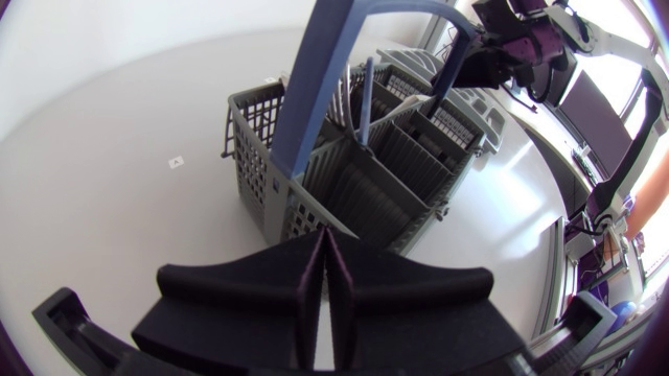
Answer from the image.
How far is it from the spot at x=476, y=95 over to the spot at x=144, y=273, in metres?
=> about 0.77 m
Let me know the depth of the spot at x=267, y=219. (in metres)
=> about 0.17 m
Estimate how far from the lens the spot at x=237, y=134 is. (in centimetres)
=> about 16 cm
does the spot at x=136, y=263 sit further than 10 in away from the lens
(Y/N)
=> N
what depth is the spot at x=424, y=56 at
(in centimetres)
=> about 62 cm
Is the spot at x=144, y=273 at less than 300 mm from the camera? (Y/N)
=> Y
